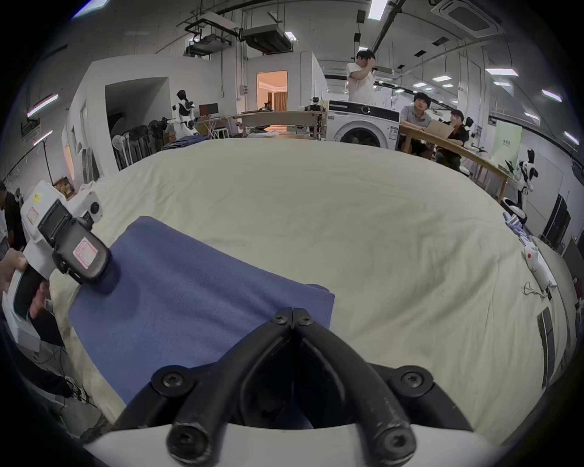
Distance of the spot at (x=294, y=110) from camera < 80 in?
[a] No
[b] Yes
a
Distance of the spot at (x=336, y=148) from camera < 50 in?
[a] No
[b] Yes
b
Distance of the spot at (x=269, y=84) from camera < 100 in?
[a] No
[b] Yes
a
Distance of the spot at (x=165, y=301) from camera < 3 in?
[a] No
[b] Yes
a
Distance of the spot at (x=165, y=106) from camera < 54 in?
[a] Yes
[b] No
b
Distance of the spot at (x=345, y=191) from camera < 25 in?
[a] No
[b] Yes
b
